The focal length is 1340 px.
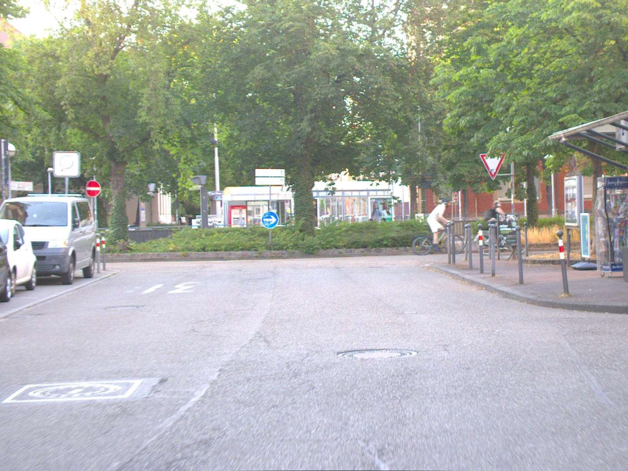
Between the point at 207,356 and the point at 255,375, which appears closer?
the point at 255,375

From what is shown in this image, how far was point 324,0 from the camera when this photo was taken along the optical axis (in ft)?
146

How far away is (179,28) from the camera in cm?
4824

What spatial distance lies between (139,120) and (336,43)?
8.40m

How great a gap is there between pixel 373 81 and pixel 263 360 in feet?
103

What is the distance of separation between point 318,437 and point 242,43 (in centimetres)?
4075

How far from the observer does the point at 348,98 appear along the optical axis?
149ft

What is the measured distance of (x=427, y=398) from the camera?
10.5 meters

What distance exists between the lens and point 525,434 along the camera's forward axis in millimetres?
8857

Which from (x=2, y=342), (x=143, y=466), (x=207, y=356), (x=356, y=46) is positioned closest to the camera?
(x=143, y=466)

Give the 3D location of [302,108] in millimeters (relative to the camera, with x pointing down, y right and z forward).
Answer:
(-4476, -426, 47866)

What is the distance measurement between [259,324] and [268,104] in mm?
33616

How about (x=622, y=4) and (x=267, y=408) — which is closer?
(x=267, y=408)

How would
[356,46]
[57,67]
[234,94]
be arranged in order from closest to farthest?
[356,46]
[57,67]
[234,94]

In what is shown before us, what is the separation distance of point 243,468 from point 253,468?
80 millimetres

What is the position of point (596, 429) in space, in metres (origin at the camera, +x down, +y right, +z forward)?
(1.31, 1.92, 9.11)

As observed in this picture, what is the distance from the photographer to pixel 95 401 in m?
10.9

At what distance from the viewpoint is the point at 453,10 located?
47.0m

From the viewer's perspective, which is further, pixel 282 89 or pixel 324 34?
pixel 282 89

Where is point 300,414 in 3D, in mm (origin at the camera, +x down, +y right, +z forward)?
(1296, -100, 9799)

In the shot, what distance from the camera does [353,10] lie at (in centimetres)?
4727

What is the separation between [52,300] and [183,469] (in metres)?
17.8

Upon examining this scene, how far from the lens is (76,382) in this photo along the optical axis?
12.1 m
